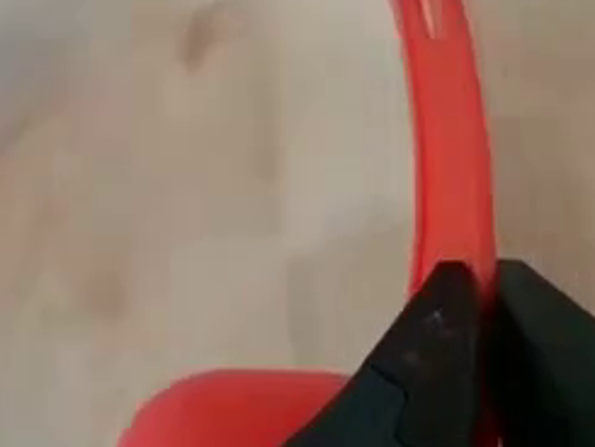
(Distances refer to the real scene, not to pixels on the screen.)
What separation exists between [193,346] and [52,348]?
4.2 centimetres

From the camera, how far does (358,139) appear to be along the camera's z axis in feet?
0.681

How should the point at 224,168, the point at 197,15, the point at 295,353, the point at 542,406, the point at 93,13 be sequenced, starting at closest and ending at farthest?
the point at 542,406
the point at 295,353
the point at 224,168
the point at 197,15
the point at 93,13

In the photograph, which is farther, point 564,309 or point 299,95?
point 299,95

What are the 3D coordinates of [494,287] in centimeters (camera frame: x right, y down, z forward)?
(2.4, 0.8, 9.5)

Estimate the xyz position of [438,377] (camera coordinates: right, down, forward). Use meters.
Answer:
(0.013, 0.014, 0.072)

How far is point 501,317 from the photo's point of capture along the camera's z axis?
0.088 m

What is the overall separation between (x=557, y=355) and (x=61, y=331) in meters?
0.169

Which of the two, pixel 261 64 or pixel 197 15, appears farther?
pixel 197 15

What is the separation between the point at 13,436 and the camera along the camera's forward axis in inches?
8.31

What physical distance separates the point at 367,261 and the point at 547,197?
45 mm

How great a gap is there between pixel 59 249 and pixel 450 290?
0.162m

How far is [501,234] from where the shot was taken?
0.590 ft

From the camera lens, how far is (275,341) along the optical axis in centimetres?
19.2

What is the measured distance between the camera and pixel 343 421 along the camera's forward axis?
0.065m

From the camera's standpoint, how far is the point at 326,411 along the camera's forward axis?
0.068 m

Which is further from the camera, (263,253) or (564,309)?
(263,253)

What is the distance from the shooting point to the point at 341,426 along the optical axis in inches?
2.56

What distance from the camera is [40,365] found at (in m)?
0.217

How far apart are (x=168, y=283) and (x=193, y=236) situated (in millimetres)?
14

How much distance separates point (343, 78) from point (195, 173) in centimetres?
4.9

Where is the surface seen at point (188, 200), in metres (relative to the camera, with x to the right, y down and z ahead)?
(-0.029, -0.007, 0.222)

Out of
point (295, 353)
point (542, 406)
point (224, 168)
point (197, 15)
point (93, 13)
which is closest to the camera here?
point (542, 406)
